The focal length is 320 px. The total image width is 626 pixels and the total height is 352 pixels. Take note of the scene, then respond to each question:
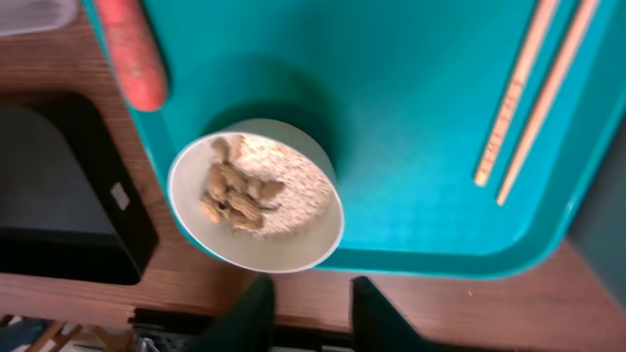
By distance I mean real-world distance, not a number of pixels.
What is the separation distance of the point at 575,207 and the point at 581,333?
0.589ft

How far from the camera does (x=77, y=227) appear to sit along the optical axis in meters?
0.330

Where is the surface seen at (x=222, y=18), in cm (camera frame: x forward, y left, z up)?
(18.8, 5.5, 9.5)

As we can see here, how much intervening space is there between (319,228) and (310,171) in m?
0.044

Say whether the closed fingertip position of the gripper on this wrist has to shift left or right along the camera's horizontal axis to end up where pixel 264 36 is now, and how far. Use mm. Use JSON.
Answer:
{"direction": "left", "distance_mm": 29}

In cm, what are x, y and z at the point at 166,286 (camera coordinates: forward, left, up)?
(37.1, 17.3, -12.8)

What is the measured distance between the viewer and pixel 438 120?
20.2 centimetres

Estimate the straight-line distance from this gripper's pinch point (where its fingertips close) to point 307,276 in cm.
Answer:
23.2

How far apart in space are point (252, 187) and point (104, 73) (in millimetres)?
135

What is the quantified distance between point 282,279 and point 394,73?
23.1 cm

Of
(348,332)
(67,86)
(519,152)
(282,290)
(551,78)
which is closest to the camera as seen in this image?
(551,78)

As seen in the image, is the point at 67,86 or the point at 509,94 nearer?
the point at 509,94

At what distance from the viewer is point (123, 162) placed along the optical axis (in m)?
0.272

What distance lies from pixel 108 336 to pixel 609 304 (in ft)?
7.599

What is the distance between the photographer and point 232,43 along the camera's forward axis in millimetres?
196

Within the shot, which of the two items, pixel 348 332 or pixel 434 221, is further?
pixel 348 332

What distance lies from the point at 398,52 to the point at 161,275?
1.112 feet

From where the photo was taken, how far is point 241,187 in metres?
0.227

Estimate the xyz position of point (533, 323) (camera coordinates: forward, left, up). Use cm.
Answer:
(30.3, -21.1, -14.1)

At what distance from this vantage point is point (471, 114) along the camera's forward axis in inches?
7.74

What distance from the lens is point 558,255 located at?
0.252 meters

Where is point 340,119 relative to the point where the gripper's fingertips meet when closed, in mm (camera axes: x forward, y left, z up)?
(118, -19, 72)

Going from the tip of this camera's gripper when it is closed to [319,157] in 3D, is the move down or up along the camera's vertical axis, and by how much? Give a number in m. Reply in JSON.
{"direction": "up", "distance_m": 0.046}

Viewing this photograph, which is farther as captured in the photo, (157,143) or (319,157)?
(157,143)

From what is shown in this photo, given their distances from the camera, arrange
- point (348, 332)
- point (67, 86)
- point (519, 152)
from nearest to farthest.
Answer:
1. point (519, 152)
2. point (67, 86)
3. point (348, 332)

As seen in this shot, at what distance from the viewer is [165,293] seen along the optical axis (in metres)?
0.381

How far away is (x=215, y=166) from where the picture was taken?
23.1 centimetres
